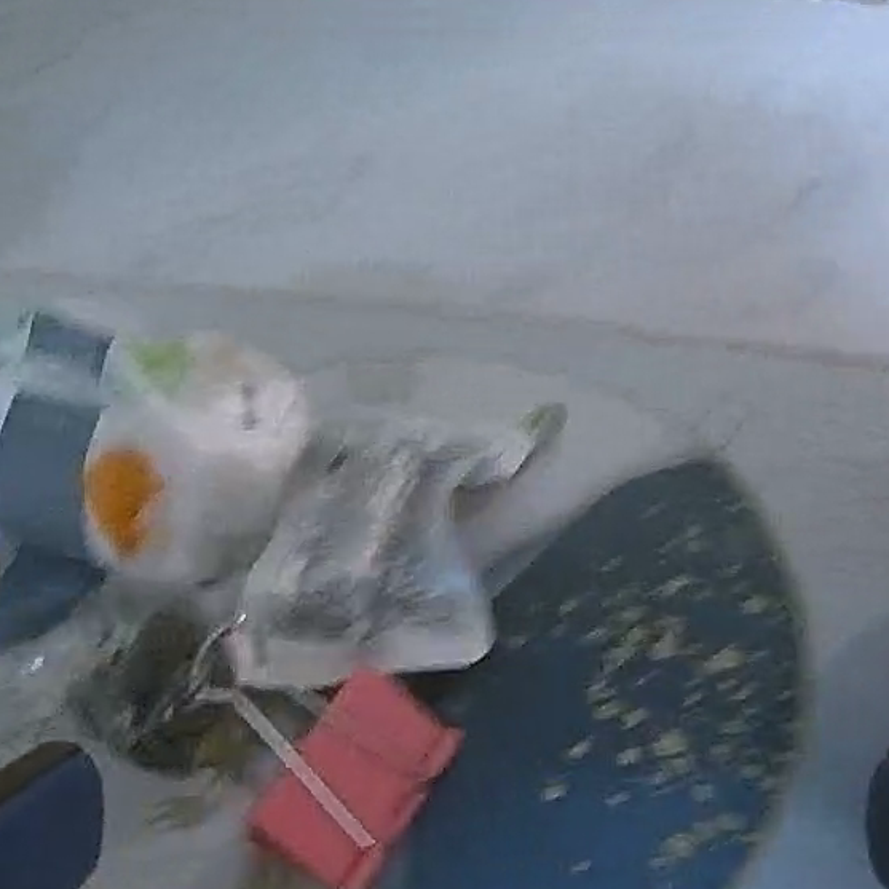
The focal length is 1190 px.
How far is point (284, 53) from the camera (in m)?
0.606
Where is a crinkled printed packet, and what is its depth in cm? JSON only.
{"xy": [382, 562], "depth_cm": 32.8}
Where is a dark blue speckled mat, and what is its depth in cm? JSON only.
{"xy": [628, 747], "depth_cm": 29.5}
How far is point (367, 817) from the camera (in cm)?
27.6
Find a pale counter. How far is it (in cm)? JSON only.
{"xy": [516, 138], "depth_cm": 50.9}
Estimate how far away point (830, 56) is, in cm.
53.5
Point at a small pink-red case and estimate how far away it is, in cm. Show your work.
Location: (355, 778)
Opposite edges: (294, 742), (414, 818)
Span in the image = √((414 − 294)² + (818 − 742)²) = 142 px
Real span ≈ 3.5 cm
Depth = focal length × real span / span in the image = 1190 × 3.5 / 142 = 29.3 cm
